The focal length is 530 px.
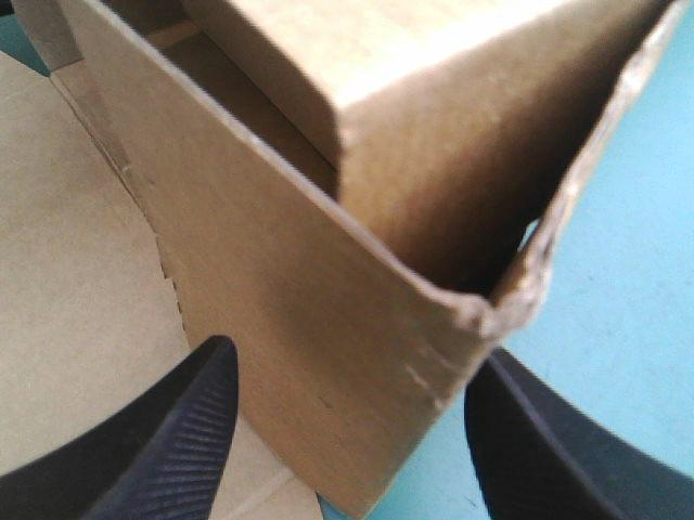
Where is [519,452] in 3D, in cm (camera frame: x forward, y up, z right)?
(9.0, -3.6, 2.9)

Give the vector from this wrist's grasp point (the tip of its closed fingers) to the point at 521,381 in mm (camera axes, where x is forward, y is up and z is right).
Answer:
(-24, 5, 31)

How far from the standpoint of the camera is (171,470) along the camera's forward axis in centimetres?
8.1

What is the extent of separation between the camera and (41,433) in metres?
0.229

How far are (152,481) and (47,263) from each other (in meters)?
0.231

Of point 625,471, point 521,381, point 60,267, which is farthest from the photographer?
point 60,267

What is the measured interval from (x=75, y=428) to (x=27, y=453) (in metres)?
0.020

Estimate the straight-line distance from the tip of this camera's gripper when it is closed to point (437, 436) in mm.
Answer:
125

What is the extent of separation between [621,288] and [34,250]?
29.2 centimetres

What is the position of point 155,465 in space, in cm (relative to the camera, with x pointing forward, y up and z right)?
(7.4, -3.2, -2.6)

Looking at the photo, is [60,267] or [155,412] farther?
[60,267]

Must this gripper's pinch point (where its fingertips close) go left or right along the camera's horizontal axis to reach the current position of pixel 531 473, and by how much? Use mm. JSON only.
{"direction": "right", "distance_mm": 28}

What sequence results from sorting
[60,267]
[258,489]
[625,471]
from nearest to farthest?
[625,471] < [258,489] < [60,267]

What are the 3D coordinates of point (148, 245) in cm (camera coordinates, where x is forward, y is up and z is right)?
(27.4, -0.5, -10.1)

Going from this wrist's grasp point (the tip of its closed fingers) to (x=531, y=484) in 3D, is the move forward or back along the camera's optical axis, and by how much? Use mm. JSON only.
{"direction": "back", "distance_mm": 38}

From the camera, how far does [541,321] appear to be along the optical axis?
0.255m

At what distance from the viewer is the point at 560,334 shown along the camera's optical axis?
252mm

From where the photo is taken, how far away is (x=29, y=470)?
0.068 metres

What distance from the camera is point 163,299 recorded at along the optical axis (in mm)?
259

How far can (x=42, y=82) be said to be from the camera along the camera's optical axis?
12.97 inches

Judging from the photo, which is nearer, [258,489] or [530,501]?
[530,501]

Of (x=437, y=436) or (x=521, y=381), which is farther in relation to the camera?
(x=437, y=436)

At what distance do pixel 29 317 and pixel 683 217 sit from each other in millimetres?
331

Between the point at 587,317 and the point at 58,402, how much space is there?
0.243 metres

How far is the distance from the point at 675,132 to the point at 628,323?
0.130 metres

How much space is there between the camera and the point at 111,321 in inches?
9.99

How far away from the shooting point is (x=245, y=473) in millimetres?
220
